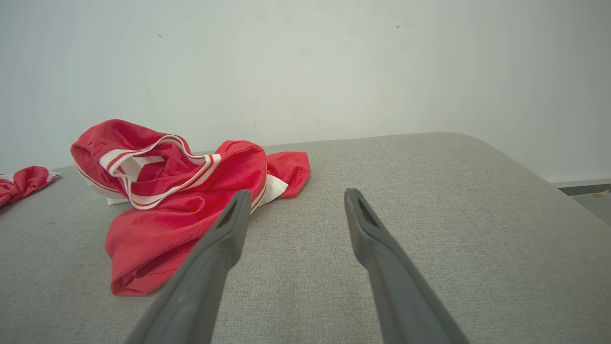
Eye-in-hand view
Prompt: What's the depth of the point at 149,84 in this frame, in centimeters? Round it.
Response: 62 cm

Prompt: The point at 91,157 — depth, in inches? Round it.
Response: 9 in

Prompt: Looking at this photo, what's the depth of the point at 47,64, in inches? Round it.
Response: 24 in

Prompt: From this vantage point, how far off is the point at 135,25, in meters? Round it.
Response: 0.55 m

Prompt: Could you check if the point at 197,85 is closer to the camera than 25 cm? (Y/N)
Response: N

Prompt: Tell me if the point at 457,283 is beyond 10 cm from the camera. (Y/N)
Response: Y

